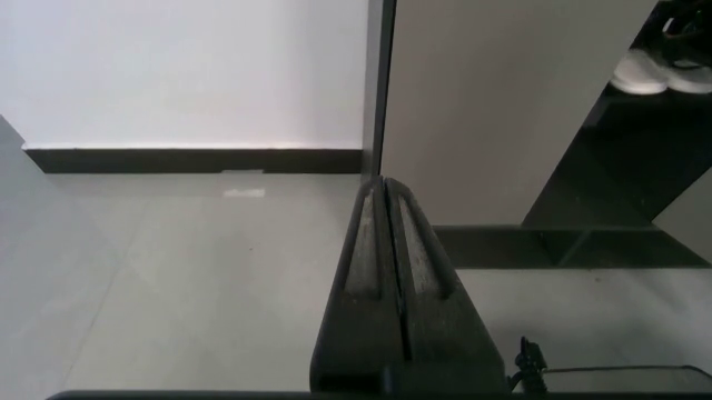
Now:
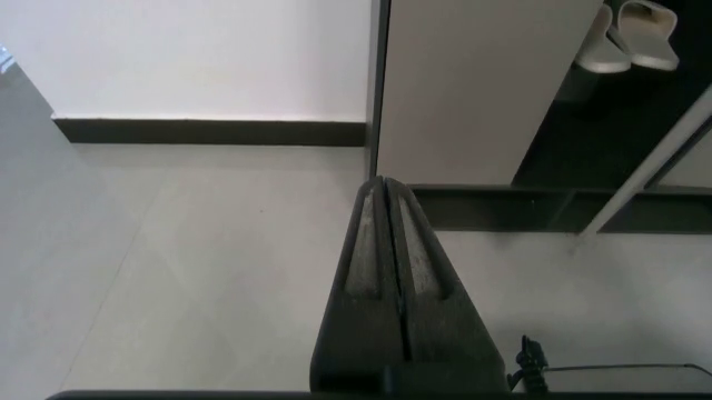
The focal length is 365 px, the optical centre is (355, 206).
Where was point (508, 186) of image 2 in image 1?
[519, 225]
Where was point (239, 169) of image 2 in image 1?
[228, 201]
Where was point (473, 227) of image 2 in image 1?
[480, 264]
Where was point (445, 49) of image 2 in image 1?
[455, 92]
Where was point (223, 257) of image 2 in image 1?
[209, 304]
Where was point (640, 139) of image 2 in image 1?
[662, 173]
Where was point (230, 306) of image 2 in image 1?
[217, 362]
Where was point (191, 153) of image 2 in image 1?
[177, 183]
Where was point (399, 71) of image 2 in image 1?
[402, 116]
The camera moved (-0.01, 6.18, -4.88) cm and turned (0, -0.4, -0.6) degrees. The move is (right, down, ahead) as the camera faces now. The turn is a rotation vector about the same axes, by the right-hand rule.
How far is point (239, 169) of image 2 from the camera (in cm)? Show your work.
Same point in image 1: (228, 201)
Lens distortion: small
With the camera's turn undone = (228, 201) rotated by (0, 0.4, 0.6) degrees = (231, 200)
Disparity in y = 200 − 169 = 31 px
Pixels from centre = 200 − 206 = -6 px
Depth = (focal length × move down − pixels from centre × move ahead) / disparity = (365 × 6.18 − (-6) × (-4.88)) / 31 = (2255.7 − 29.28) / 31 = 2226.42 / 31 = 71.8 cm
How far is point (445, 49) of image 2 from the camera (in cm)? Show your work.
Same point in image 1: (455, 92)
Lens distortion: small
With the camera's turn undone = (455, 92) rotated by (0, 0.4, 0.6) degrees = (459, 93)
Disparity in y = 93 − 49 = 44 px
Pixels from centre = 93 − 206 = -113 px
Depth = (focal length × move down − pixels from centre × move ahead) / disparity = (365 × 6.18 − (-113) × (-4.88)) / 44 = (2255.7 − 551.44) / 44 = 1704.26 / 44 = 38.7 cm
